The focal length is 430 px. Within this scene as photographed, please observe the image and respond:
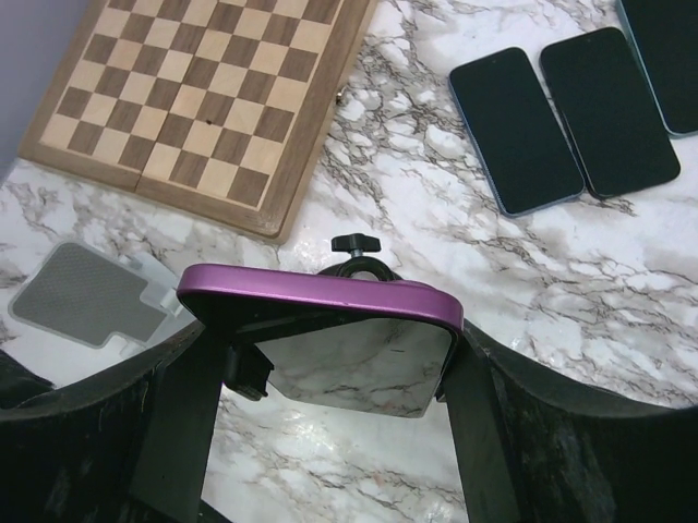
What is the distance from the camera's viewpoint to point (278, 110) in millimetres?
381

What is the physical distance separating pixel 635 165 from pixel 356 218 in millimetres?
233

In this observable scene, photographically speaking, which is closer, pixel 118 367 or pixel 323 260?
pixel 118 367

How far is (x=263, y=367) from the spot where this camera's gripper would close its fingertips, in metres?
0.03

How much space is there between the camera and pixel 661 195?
34.4 centimetres

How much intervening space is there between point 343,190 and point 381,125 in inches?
2.75

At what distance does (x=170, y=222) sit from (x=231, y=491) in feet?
0.80

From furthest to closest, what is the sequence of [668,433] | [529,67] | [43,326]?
1. [529,67]
2. [43,326]
3. [668,433]

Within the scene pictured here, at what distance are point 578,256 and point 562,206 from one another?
44mm

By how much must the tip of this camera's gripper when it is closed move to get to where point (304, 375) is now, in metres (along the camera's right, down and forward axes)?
(-0.012, 0.022, 0.011)

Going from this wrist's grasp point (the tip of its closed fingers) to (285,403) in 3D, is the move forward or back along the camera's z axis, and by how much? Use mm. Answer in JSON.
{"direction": "forward", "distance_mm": 206}

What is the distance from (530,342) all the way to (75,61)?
1.656 feet

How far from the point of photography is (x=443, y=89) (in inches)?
15.35

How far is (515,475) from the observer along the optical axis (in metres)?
0.08

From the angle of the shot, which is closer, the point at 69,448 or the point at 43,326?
the point at 69,448

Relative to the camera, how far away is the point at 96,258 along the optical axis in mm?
290

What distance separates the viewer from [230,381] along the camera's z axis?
148 millimetres

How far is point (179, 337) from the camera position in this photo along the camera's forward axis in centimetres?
11.7

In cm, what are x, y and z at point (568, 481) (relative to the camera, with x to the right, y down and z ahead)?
(3.1, 3.1, 6.1)

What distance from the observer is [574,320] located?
0.34 m

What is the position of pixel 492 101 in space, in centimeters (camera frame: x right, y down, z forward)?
(12.2, -14.1, 37.1)

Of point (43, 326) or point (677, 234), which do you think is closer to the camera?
point (43, 326)

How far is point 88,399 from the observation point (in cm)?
7.6

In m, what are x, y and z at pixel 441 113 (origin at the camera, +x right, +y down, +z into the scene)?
(0.081, -0.136, 0.385)

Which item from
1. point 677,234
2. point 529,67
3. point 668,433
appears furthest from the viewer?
point 529,67

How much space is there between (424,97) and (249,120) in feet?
0.53

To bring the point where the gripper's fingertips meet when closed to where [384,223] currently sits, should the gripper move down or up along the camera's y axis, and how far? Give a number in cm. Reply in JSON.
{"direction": "up", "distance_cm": 5.4}
